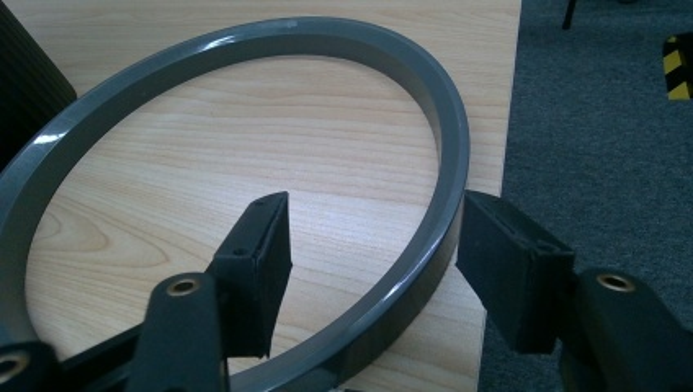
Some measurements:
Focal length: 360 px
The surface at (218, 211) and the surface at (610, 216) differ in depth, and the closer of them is the surface at (218, 211).
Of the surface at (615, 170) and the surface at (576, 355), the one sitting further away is the surface at (615, 170).
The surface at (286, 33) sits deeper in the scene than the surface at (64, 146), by thirty-four millimetres.
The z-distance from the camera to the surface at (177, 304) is sixty-two millimetres.
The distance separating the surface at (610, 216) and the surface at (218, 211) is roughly nine hundred fifty-five millimetres.
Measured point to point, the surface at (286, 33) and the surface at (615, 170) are nine hundred eighty-nine millimetres apart.
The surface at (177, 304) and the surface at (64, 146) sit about two hundred twenty millimetres from each other.
